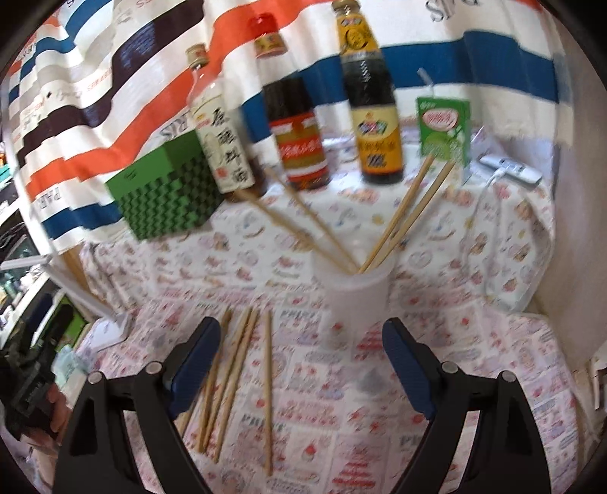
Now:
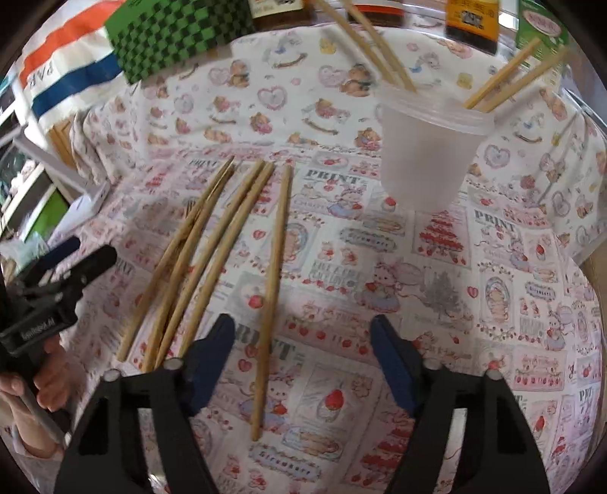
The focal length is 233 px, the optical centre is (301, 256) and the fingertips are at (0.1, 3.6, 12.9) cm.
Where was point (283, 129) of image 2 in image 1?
[261, 277]
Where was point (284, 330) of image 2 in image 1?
[278, 416]
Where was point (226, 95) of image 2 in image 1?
[215, 256]
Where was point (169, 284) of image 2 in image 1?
[204, 397]
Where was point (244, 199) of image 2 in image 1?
[242, 338]
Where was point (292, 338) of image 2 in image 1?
[283, 420]
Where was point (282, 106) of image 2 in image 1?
[256, 263]
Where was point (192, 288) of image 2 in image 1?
[220, 399]
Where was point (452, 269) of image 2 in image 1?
[379, 365]
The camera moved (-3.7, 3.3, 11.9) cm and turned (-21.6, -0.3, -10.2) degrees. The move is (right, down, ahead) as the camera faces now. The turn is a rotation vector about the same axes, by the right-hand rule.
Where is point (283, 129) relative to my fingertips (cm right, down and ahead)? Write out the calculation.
In image 1: (261, 277)
Lens distortion: too large to triangulate
Estimated depth ≈ 25.1 cm
Right of the camera ≈ -2.2 cm
Down from the camera ≈ -15.3 cm
Offset = (right, down, depth) − fingertips = (-2.2, -15.3, 25.1) − (0.1, 3.6, 12.9) = (-2.3, -18.9, 12.2) cm
Would closing now pinch that exact spot? no
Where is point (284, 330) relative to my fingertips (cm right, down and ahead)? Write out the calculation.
In image 1: (278, 416)
Lens distortion: too large to triangulate
Estimated depth ≈ 14.2 cm
Right of the camera ≈ -1.1 cm
Down from the camera ≈ 4.7 cm
Offset = (right, down, depth) − fingertips = (-1.1, 4.7, 14.2) − (0.1, 3.6, 12.9) = (-1.2, 1.1, 1.3) cm
Would closing now pinch that exact spot? maybe
